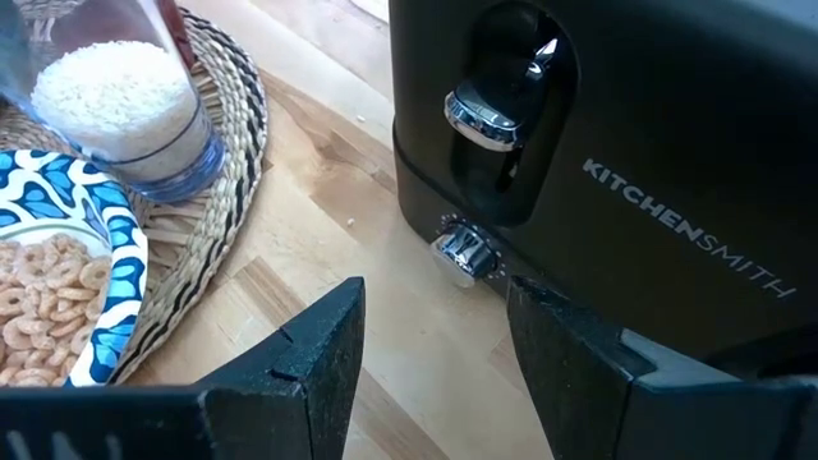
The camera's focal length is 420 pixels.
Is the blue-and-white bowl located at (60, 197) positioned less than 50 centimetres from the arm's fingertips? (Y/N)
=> Y
